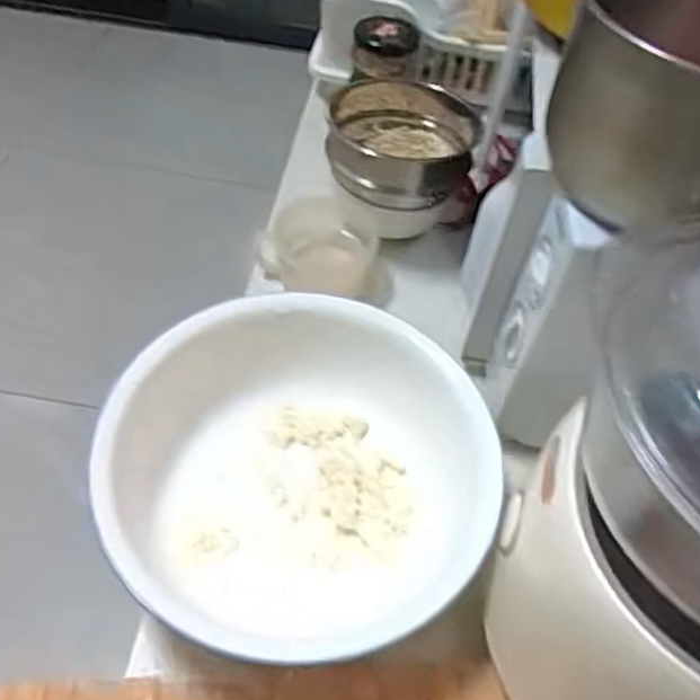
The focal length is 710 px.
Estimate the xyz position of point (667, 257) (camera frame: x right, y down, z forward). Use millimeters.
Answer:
(164, -50, 364)

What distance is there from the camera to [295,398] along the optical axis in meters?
0.655

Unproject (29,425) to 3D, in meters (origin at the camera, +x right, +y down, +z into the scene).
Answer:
(-0.689, 0.154, 1.537)

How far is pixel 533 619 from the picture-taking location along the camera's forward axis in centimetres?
47.3

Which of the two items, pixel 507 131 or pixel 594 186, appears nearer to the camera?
pixel 594 186

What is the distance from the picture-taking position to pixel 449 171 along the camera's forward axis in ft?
2.299

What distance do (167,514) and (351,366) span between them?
195 millimetres

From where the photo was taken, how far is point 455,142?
0.810 m

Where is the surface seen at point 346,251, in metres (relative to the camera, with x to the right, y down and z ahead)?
(-0.004, -0.112, 0.772)

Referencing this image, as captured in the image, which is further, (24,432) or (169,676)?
(24,432)

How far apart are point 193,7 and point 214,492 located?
2523 millimetres

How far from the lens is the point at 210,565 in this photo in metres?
0.566

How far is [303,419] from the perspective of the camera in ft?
2.143

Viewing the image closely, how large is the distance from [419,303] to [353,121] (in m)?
0.242

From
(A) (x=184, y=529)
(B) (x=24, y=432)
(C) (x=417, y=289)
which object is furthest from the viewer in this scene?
(B) (x=24, y=432)

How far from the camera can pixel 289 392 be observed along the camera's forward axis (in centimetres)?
65.3

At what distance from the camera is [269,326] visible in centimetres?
62.6

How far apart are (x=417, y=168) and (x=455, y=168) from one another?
1.63 inches

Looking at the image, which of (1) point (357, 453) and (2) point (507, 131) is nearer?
(1) point (357, 453)

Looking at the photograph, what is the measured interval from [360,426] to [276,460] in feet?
0.266

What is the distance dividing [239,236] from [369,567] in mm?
1671

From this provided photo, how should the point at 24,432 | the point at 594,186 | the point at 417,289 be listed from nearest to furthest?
the point at 594,186 < the point at 417,289 < the point at 24,432

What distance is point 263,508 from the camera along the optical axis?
601 millimetres
